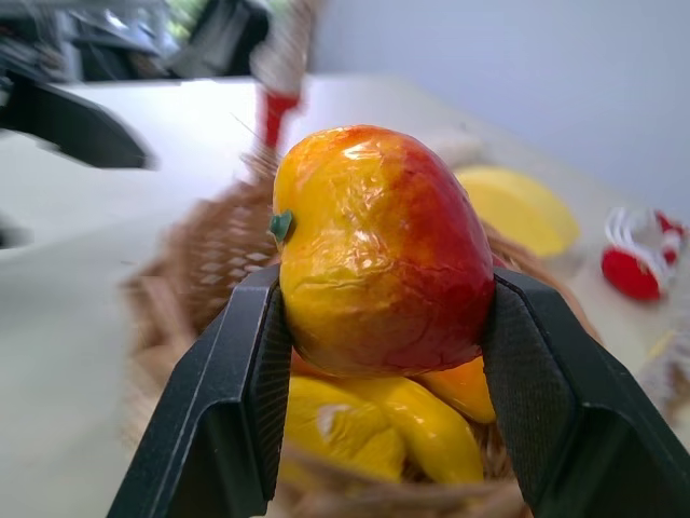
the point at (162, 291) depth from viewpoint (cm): 14.7
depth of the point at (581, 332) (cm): 6.8
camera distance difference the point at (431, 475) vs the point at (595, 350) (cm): 11.6
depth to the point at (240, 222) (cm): 22.8
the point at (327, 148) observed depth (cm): 9.2
